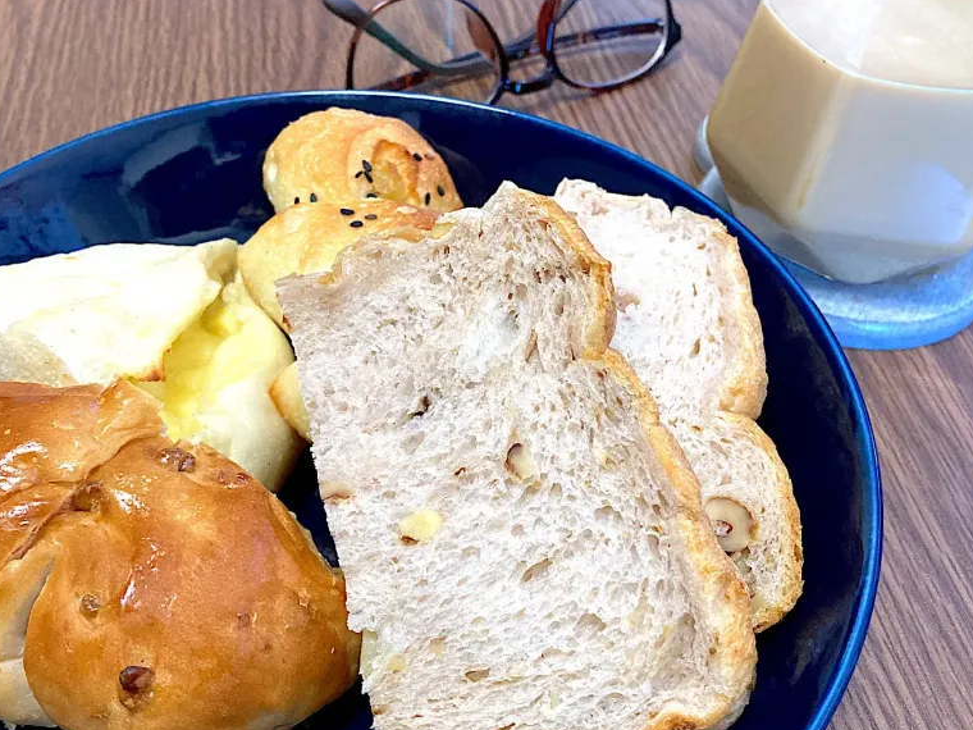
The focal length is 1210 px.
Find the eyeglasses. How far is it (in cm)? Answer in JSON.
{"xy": [560, 42], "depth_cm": 48.2}
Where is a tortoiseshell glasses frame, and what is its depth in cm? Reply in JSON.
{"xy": [524, 42], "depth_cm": 47.3}
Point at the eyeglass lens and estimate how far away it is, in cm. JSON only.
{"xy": [429, 50], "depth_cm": 47.3}
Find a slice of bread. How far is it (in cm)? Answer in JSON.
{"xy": [508, 518], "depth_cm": 30.6}
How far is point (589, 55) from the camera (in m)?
0.481
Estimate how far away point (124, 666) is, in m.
0.279
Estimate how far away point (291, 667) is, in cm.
28.7
